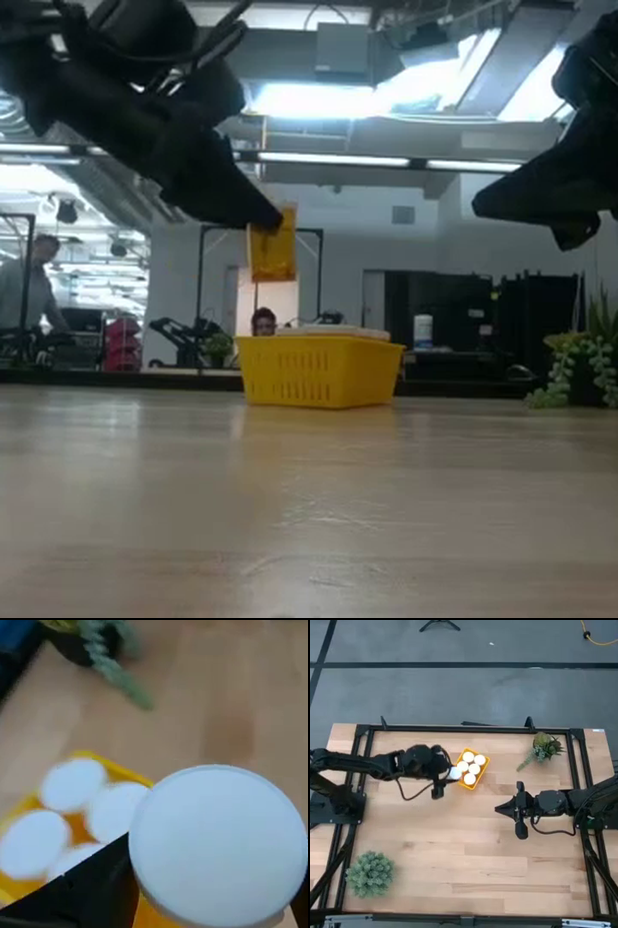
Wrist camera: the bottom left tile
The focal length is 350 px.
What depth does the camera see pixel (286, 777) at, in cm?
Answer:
Measured from the camera, pixel (286, 777) is 28.8 centimetres away.
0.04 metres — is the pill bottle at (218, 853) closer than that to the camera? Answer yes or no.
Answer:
No
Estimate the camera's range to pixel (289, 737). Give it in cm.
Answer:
Relative to the camera, pixel (289, 737) sits at a depth of 31.6 centimetres.
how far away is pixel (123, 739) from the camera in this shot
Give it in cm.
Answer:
Pixel (123, 739) has a depth from the camera of 35.2 centimetres.
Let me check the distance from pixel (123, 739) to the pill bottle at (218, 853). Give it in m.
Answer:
The distance from pixel (123, 739) to the pill bottle at (218, 853) is 0.278 metres.
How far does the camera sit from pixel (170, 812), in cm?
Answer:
The range from the camera to pixel (170, 812) is 8.9 centimetres.
